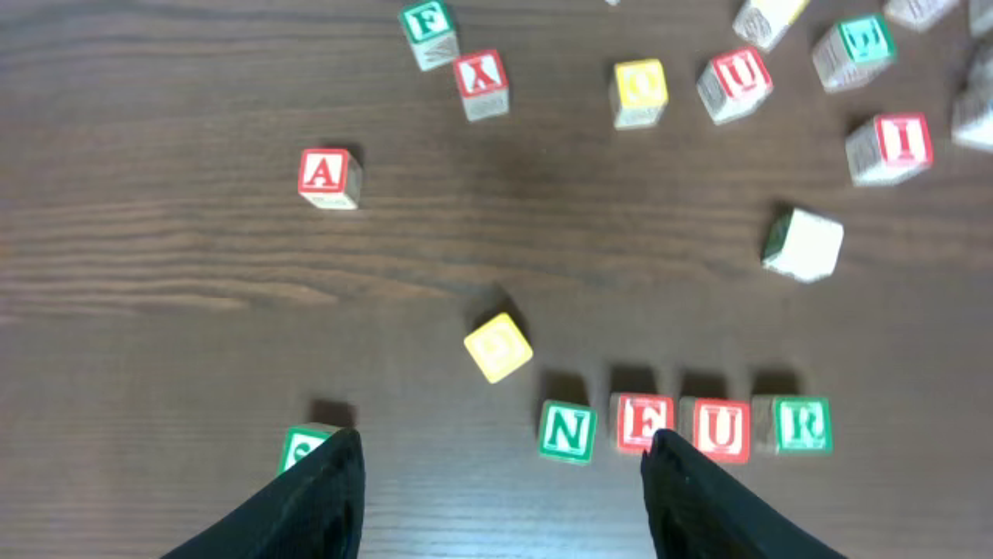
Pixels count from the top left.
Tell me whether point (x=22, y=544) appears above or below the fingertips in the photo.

Below.

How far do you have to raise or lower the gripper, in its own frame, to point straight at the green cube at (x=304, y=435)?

Down: 133 millimeters.

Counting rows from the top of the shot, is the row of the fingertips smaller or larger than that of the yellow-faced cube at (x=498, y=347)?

Larger.

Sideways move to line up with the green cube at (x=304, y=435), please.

Left: 111 millimeters.

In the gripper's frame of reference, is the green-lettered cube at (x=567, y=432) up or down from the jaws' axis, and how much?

Down: 128 millimeters.

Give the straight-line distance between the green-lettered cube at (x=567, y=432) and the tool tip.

196 millimeters.

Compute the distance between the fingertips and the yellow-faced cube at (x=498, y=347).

197 millimeters.

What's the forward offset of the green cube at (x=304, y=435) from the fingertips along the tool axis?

147 millimeters.

